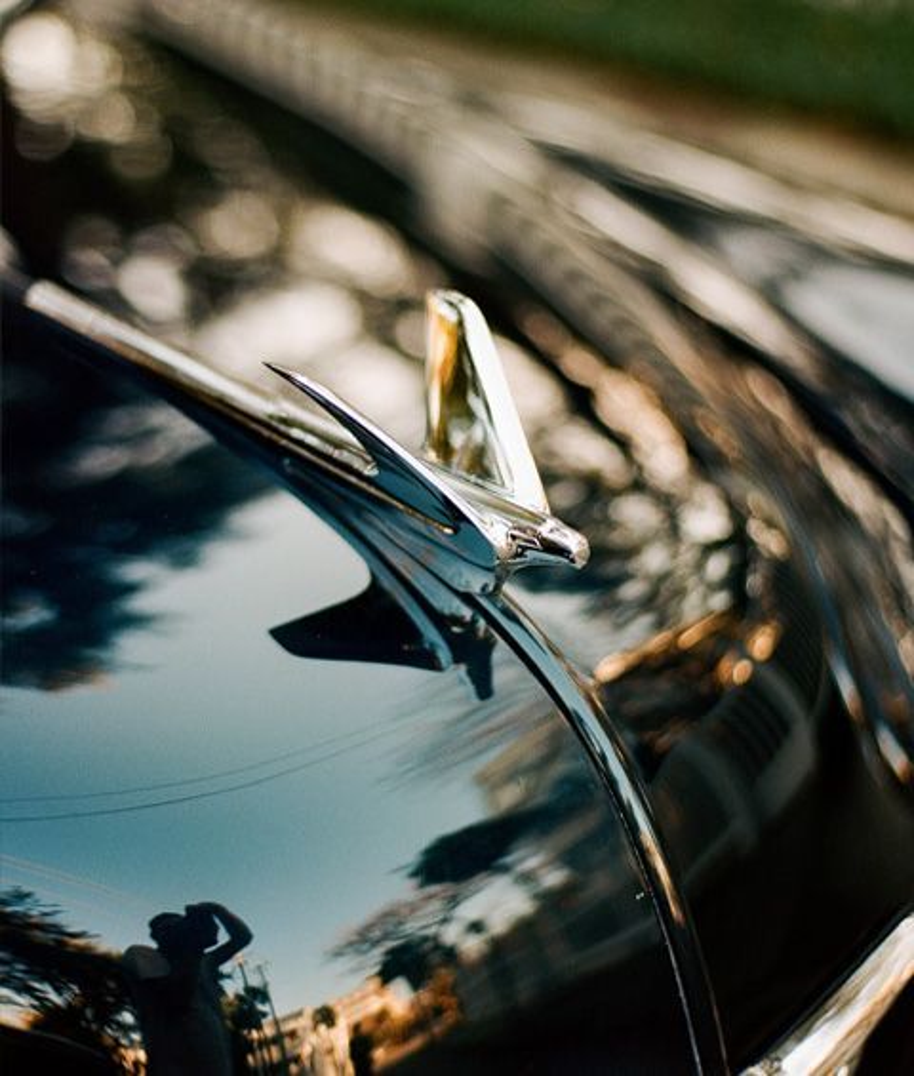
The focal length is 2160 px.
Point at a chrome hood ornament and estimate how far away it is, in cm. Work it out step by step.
Position in the image: (372, 480)
Edge pixels: (0, 280), (583, 538)
Size in the image = sqrt((583 - 0)^2 + (538 - 280)^2) = 638 px
Actual size ≈ 29.0 cm
Depth = focal length * actual size / size in the image = 2160 * 29.0 / 638 = 98.2 cm
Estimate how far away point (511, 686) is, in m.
0.946
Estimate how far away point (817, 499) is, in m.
1.171
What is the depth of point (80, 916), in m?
0.862
